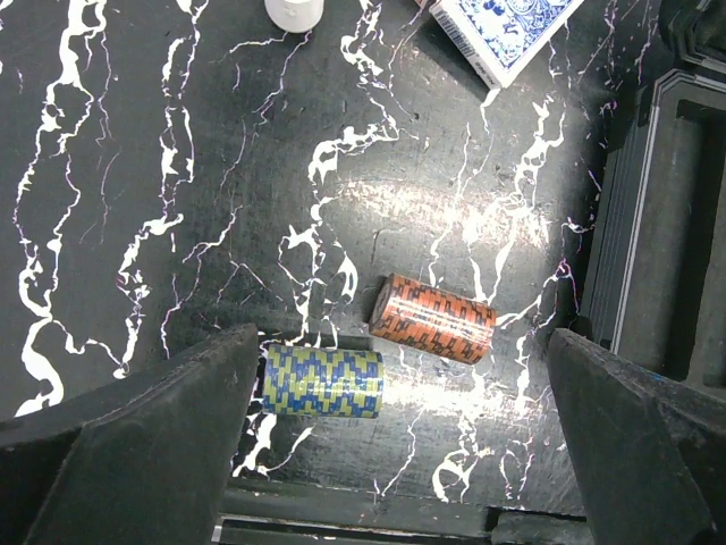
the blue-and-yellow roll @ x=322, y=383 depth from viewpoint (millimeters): 272
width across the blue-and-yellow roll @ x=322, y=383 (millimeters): 36
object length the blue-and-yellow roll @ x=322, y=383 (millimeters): 65
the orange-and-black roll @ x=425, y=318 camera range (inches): 11
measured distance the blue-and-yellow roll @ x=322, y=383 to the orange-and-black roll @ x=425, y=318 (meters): 0.07
